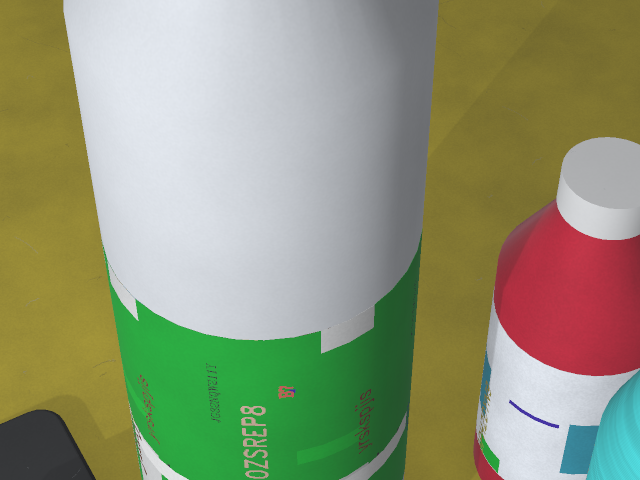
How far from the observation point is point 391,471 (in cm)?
44.6

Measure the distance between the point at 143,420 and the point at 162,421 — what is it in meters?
0.015

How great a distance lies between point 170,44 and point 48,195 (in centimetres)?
32.4

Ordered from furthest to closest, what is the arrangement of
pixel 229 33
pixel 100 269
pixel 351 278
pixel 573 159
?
1. pixel 100 269
2. pixel 573 159
3. pixel 351 278
4. pixel 229 33

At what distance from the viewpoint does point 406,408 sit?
437 mm

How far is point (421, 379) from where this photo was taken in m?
0.549

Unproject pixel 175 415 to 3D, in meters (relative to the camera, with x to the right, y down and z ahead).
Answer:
(-0.040, 0.049, 0.400)

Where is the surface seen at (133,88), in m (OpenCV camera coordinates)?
(-0.041, -0.033, 0.312)

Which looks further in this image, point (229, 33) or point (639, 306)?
point (639, 306)

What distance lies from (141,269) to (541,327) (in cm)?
13.6

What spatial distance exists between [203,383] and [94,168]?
0.067m

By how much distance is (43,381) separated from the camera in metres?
0.548

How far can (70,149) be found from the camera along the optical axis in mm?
636

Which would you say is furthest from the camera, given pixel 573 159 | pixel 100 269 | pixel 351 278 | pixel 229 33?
pixel 100 269

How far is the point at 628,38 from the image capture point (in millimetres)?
687

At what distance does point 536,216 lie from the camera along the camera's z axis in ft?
1.465

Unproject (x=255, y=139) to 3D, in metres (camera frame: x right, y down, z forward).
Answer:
(-0.014, -0.022, 0.312)

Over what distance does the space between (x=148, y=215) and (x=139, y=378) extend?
0.255 ft

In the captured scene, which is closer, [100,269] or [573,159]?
[573,159]

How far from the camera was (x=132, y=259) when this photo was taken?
1.183ft

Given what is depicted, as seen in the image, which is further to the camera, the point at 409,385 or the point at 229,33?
the point at 409,385

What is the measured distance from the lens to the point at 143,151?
32.5cm
